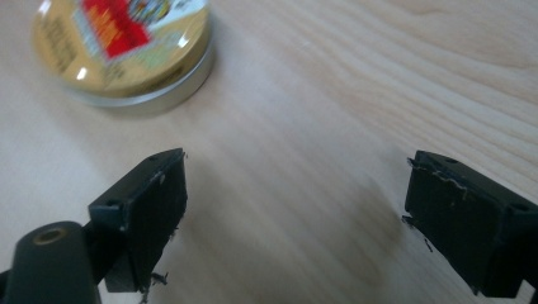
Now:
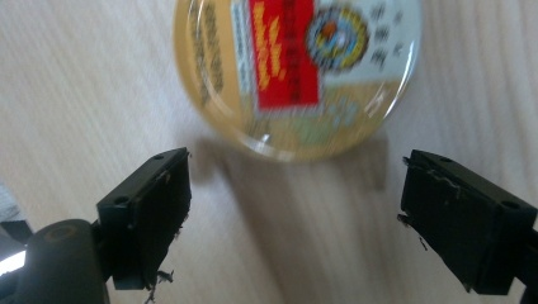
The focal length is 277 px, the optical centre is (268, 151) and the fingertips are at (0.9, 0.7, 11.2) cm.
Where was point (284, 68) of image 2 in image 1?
[119, 32]
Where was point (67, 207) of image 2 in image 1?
out of view
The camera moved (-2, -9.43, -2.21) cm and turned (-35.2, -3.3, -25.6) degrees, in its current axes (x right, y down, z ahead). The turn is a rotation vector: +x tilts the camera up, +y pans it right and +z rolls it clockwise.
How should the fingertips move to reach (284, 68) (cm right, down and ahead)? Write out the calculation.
In image 1: (119, 32)
Lens distortion: small
Without the rotation = (119, 32) rotated by (35.2, 3.3, 25.6) degrees = (197, -413)
Disparity in y = -413 - 68 = -481 px
Pixels from centre = -413 - 151 = -564 px
Depth = (focal length * move down - pixels from centre * move ahead) / disparity = (277 * (-9.43) - (-564) * (-2.21)) / (-481) = (-2612.11 - 1246.44) / (-481) = -3858.55 / (-481) = 8.0 cm
Right of the camera = (x - centre x) * depth / focal length = (284 - 268) * 8.0 / 277 = 0.5 cm
Down from the camera = (y - centre y) * depth / focal length = (68 - 151) * 8.0 / 277 = -2.4 cm
Offset = (right, down, depth) - fingertips = (0.5, -2.4, 8.0) - (0.9, 0.7, 11.2) = (-0.4, -3.1, -3.2) cm
Between the fingers? no
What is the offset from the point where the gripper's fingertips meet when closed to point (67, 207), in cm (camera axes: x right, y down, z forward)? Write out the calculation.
In image 1: out of view, so can't triangulate
Depth by eye: about 11.8 cm
Right of the camera = (x - centre x) * depth / focal length = (67 - 268) * 11.8 / 277 = -8.6 cm
Down from the camera = (y - centre y) * depth / focal length = (207 - 151) * 11.8 / 277 = 2.4 cm
Offset = (right, down, depth) - fingertips = (-8.6, 2.4, 11.8) - (0.9, 0.7, 11.2) = (-9.5, 1.7, 0.6) cm
Between the fingers? no
